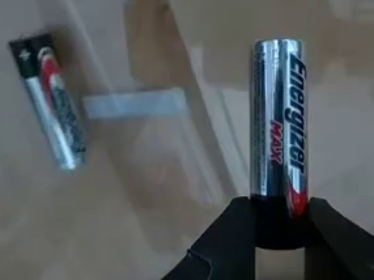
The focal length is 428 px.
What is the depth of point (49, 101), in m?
0.154
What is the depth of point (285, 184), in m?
0.096
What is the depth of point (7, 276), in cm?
20.0
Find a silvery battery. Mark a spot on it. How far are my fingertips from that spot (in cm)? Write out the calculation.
Where the fingertips would meet: pixel (277, 214), depth ≈ 10.9 cm
Silvery battery: pixel (279, 114), depth ≈ 9.7 cm
Ahead = object depth - fingertip depth = 9.7 - 10.9 = -1.2 cm
Right of the fingertips ≈ -0.1 cm
Down from the fingertips ≈ -2.5 cm
Total distance = √(ahead² + right² + down²) = √((-1.2)² + (-0.1)² + (-2.5)²) = 2.8 cm
